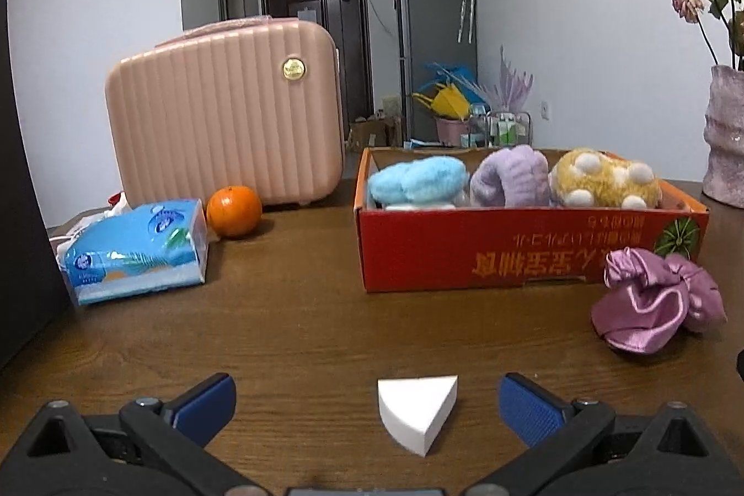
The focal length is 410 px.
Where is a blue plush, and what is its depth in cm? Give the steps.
Pixel: (424, 181)
Opposite edges: (368, 185), (468, 176)
Size in the image = sqrt((468 - 368)**2 + (185 - 176)**2) = 100 px
True size ~ 8.4 cm
Depth = focal length * true size / size in the image = 410 * 8.4 / 100 = 34.4 cm
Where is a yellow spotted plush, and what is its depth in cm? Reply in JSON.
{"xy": [586, 179], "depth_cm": 31.5}
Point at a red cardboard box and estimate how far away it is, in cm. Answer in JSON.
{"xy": [464, 248], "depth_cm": 30.7}
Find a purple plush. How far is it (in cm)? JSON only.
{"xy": [513, 176], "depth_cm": 34.7}
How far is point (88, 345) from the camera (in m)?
0.282
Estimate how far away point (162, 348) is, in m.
0.280
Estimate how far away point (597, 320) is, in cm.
26.1
